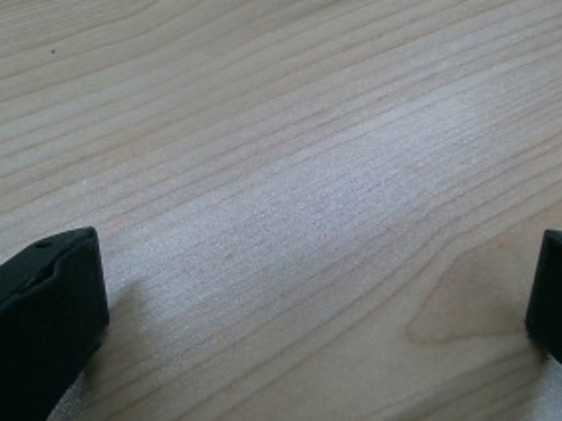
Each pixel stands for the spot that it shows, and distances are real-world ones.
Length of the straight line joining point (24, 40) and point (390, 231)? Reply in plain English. I get 126 mm.
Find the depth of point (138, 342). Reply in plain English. About 94 mm.
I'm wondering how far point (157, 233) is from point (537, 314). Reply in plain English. Estimated: 86 mm.
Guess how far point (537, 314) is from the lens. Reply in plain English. Around 89 mm.
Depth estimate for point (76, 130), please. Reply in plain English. 119 mm, roughly.
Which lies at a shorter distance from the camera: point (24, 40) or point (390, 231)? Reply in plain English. Point (390, 231) is closest.
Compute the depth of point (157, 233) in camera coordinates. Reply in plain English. That's 106 mm.
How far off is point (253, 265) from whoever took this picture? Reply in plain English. It's about 103 mm away.
